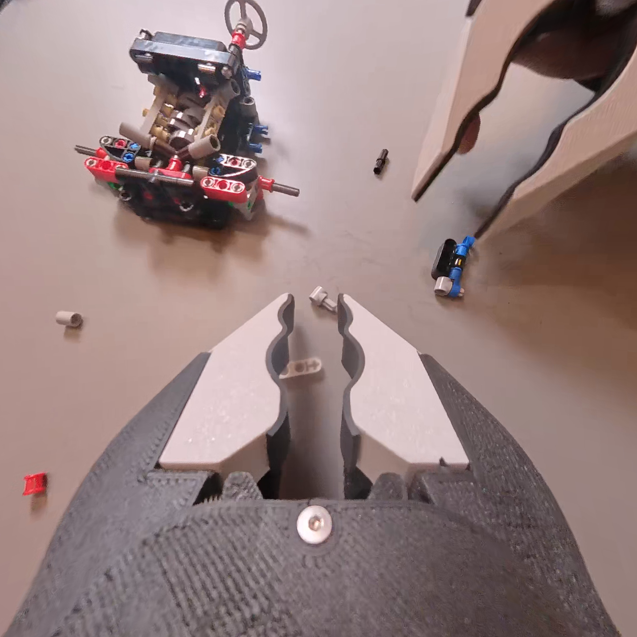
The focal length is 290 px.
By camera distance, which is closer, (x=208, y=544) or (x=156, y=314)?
(x=208, y=544)

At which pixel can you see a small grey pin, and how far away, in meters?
(323, 299), 0.160 meters

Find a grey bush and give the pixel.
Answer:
(69, 318)

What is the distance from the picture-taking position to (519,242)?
0.581 ft

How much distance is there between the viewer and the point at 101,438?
0.142 m

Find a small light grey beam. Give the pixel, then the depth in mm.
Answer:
(304, 366), 153 mm

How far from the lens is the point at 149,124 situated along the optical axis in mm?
155

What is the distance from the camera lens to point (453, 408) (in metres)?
0.077

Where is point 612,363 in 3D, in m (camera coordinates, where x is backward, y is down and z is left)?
(-0.156, 0.025, -0.157)

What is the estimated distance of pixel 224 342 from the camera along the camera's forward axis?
9.9 centimetres

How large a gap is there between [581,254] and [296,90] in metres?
0.213

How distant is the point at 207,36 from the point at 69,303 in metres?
0.219

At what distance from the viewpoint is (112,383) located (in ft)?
0.491

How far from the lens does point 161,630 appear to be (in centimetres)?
3.8

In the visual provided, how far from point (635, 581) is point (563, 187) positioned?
17.5 centimetres

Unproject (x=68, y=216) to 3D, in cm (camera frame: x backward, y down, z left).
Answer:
(-17.8, -6.1, 15.1)

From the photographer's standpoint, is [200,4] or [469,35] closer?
[469,35]

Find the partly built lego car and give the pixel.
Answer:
(183, 134)

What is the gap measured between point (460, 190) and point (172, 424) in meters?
0.201

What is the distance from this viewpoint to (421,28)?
229 mm

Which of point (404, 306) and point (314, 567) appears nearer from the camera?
point (314, 567)

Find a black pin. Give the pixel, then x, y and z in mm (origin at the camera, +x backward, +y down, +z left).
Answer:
(380, 161), at (-186, -98, -39)
